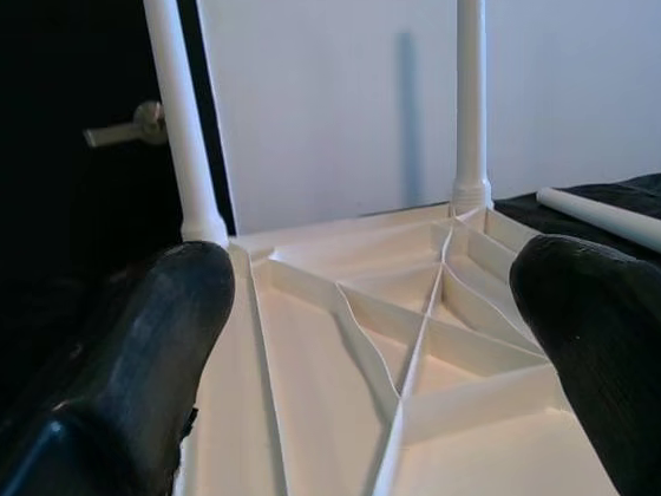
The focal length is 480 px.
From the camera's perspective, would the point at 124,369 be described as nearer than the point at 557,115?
Yes

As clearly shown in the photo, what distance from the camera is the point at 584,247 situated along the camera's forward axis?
85 mm

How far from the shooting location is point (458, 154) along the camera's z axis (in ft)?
1.81

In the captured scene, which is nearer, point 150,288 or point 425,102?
point 150,288

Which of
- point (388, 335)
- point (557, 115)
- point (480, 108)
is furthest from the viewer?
point (557, 115)

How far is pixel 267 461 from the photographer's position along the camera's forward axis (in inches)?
10.97

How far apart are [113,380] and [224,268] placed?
1.48 inches

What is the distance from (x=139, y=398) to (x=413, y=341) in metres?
0.32

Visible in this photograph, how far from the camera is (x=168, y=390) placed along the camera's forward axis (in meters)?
0.07

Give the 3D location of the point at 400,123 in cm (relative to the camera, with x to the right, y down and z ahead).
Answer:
(10.0, -17.5, 67.1)

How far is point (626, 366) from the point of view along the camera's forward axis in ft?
0.23

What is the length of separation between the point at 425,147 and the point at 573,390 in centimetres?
63.2

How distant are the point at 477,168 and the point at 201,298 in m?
0.50

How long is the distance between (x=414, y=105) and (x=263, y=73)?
0.700 feet

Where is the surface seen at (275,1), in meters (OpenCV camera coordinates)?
(-0.070, -0.315, 0.607)

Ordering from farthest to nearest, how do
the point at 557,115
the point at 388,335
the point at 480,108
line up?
the point at 557,115, the point at 480,108, the point at 388,335

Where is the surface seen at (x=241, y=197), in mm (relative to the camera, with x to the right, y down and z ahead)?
(-119, -67, 645)

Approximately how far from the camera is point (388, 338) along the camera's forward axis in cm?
38.4

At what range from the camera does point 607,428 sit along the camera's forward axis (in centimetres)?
7.5

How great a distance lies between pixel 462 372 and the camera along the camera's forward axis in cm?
33.3

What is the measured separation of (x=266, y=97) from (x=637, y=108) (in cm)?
64.1

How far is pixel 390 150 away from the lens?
0.68 metres
